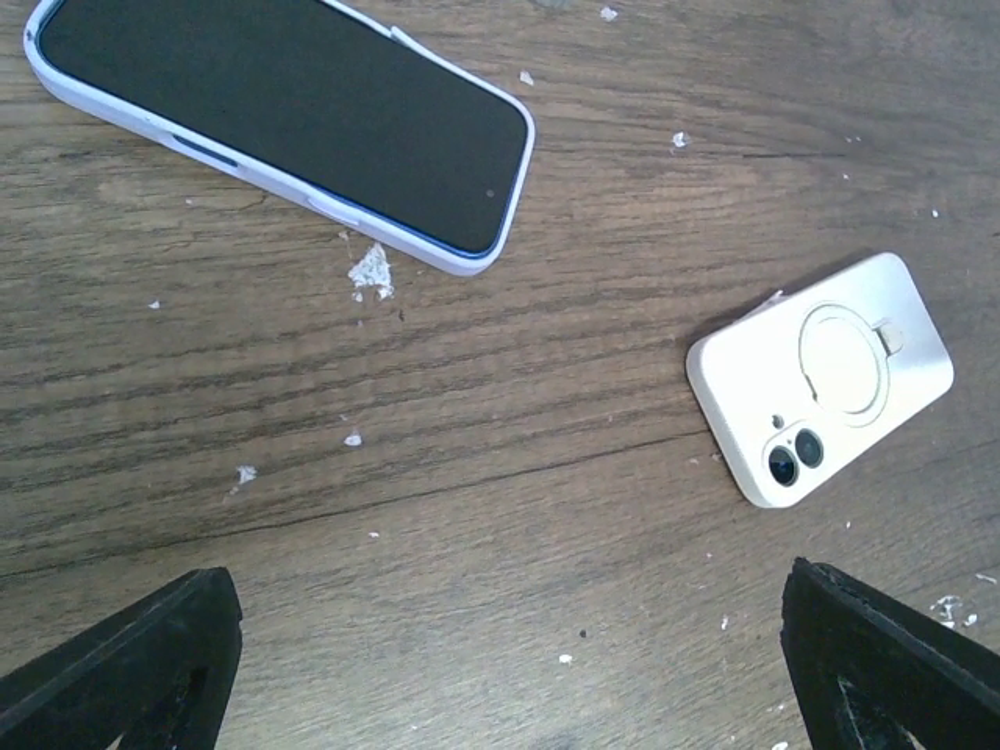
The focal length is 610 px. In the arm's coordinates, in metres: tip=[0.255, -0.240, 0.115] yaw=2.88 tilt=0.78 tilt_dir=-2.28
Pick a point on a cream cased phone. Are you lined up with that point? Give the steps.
Cream cased phone: pixel (810, 378)
Going straight down, the gripper lands at: (377, 574)
Offset right in the picture ~ 0.179 m
Offset up in the picture ~ 0.075 m
Picture right, in the arm's axes = (cos(yaw), sin(yaw)) = (cos(2.88), sin(2.88)) = (-0.966, 0.259)
Picture up, in the arm's axes = (-sin(yaw), cos(yaw)) = (-0.259, -0.966)
Move = offset right * picture right + offset up * picture up = 0.179 * (-0.966, 0.259) + 0.075 * (-0.259, -0.966) = (-0.192, -0.026) m
New position = tip + move = (0.255, -0.240) + (-0.192, -0.026) = (0.063, -0.266) m
Length of the move = sqrt((-0.192)**2 + (-0.026)**2) = 0.194 m
Lined up (within 0.02 m)? 0.194 >= 0.02, so no
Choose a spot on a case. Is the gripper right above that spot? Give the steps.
Case: pixel (78, 94)
Going straight down, the gripper lands at: (377, 574)
Offset right in the picture ~ -0.095 m
Offset up in the picture ~ 0.135 m
Picture right, in the arm's axes = (cos(yaw), sin(yaw)) = (cos(2.88), sin(2.88)) = (-0.966, 0.259)
Picture up, in the arm's axes = (-sin(yaw), cos(yaw)) = (-0.259, -0.966)
Move = offset right * picture right + offset up * picture up = -0.095 * (-0.966, 0.259) + 0.135 * (-0.259, -0.966) = (0.057, -0.155) m
New position = tip + move = (0.255, -0.240) + (0.057, -0.155) = (0.312, -0.395) m
Length of the move = sqrt(0.057**2 + (-0.155)**2) = 0.165 m
Lined up (within 0.02 m)? 0.165 >= 0.02, so no
